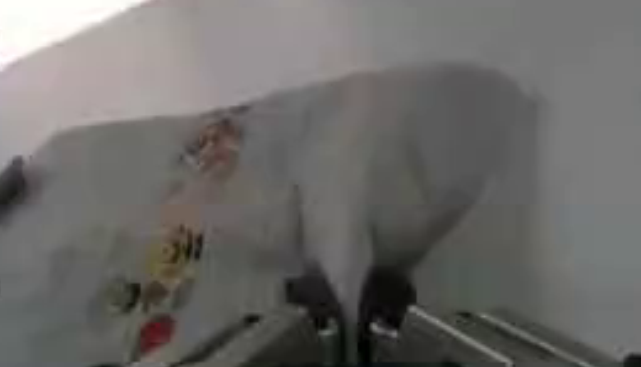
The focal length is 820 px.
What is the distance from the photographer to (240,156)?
0.328m

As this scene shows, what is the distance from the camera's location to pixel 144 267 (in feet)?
1.018

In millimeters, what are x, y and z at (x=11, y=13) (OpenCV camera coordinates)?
(-1009, -554, 2628)

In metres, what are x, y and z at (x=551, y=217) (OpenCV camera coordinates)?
(0.062, 0.009, 0.222)

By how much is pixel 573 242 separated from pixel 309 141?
0.119m

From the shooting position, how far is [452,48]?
317 mm

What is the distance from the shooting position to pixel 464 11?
33.4cm

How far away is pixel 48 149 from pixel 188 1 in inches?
6.67

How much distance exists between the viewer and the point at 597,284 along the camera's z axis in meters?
0.197

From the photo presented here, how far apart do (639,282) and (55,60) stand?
541mm

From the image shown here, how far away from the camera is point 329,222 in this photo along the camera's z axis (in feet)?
0.834

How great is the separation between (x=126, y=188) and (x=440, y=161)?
0.526ft

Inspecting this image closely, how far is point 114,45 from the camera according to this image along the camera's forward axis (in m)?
0.575

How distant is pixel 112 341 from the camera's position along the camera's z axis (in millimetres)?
287

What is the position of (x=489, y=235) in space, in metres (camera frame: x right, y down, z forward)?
(0.047, 0.014, 0.230)

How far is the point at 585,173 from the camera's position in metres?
0.227
